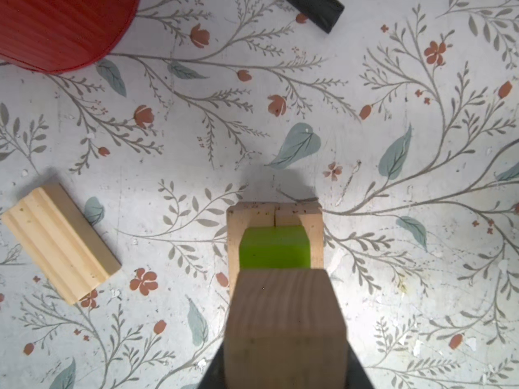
which of the green block located at (275, 247) and the pale wood block located at (284, 309) does the camera see from farther away
The green block
In the real world, how long is the grooved pale block located at (61, 243)?
2.4 inches
Q: distance between the grooved pale block located at (61, 243) and the pale wood block located at (284, 309)?
5.9 inches
